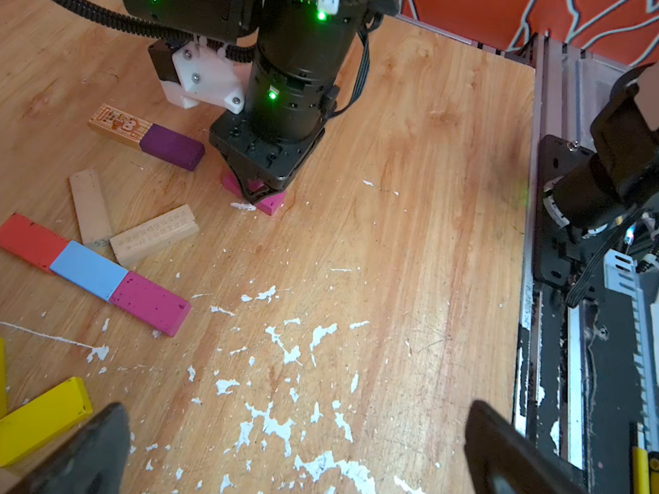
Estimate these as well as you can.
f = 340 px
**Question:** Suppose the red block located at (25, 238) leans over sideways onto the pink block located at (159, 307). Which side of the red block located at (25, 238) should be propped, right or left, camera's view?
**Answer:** right

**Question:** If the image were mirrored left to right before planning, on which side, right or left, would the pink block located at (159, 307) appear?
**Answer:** right

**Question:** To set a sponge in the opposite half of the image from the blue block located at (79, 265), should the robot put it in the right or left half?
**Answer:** right

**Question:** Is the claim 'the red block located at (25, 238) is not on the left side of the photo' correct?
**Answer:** no

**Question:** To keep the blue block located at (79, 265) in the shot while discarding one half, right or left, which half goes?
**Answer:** right

